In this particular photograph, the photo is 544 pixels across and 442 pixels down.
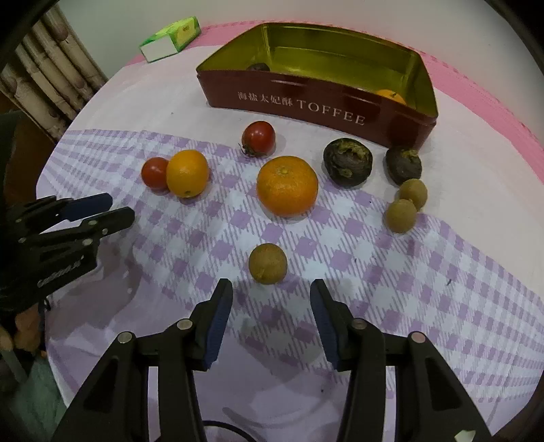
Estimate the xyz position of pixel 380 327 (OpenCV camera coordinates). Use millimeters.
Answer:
(73, 64, 116)

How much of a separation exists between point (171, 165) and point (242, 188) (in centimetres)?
5.9

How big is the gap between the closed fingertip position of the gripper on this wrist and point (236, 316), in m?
0.032

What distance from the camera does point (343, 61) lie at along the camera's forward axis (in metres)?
0.211

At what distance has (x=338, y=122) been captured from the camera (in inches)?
6.31

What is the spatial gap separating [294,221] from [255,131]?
7.6 centimetres

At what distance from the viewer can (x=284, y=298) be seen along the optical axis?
133 mm

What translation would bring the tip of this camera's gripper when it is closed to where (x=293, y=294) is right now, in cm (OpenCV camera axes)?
(1.4, 0.5, 0.4)

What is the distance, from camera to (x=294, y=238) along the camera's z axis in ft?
0.474

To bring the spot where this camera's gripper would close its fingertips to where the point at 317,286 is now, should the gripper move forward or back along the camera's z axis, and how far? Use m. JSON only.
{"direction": "back", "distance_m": 0.026}

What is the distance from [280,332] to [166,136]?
222 mm

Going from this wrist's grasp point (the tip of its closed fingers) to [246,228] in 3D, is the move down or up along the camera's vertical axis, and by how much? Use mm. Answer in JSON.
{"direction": "up", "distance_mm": 38}

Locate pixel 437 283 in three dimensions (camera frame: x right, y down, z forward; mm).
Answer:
(126, 39, 118)

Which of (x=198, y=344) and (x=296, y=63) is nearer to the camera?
(x=198, y=344)

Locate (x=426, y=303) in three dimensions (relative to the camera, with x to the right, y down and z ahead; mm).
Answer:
(113, 52, 115)

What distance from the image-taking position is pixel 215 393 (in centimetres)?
11.6

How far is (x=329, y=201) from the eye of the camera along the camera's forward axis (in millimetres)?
150

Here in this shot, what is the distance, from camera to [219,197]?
162 mm

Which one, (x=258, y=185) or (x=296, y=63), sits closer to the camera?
(x=258, y=185)

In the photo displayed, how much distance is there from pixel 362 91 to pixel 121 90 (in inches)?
18.28

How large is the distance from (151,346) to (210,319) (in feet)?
0.093

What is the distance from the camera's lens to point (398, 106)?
0.378ft

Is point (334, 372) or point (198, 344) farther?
point (334, 372)

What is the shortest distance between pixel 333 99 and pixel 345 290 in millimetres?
145

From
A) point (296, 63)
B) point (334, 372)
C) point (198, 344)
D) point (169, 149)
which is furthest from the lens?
point (296, 63)

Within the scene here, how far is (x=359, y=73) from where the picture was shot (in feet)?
0.652

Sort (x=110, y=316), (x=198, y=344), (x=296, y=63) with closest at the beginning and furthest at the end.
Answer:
(x=198, y=344) < (x=110, y=316) < (x=296, y=63)
